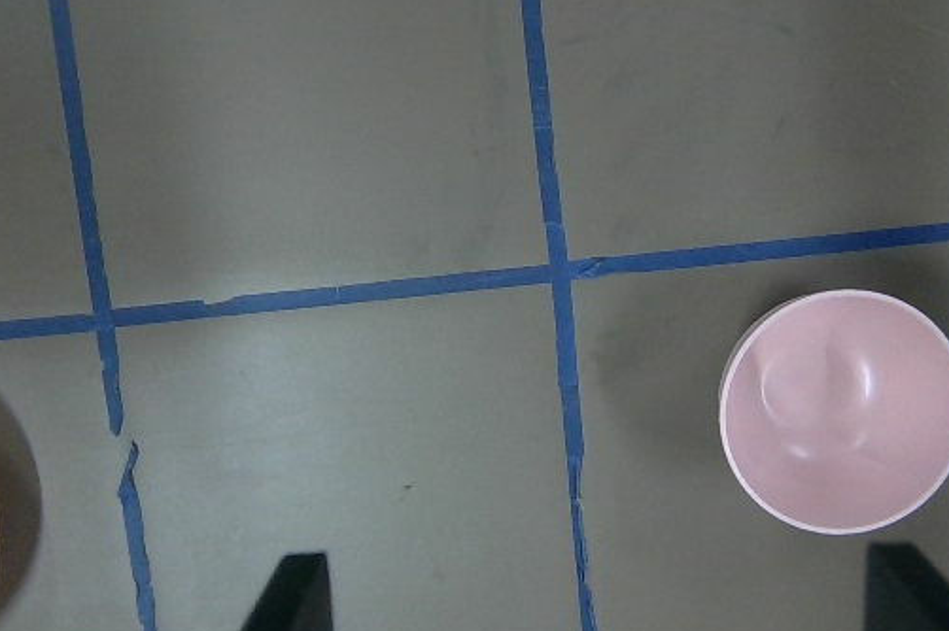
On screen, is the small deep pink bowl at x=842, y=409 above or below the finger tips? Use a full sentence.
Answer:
In the image, the small deep pink bowl at x=842, y=409 is above the finger tips.
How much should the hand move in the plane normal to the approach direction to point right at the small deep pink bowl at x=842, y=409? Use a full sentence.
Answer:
The gripper should go 15.5 cm to the right and 5.9 cm down.
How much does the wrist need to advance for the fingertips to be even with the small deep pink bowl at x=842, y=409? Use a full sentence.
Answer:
Moving straight along its axis, the tool tip reaches the level of the small deep pink bowl at x=842, y=409 after 31.0 cm.
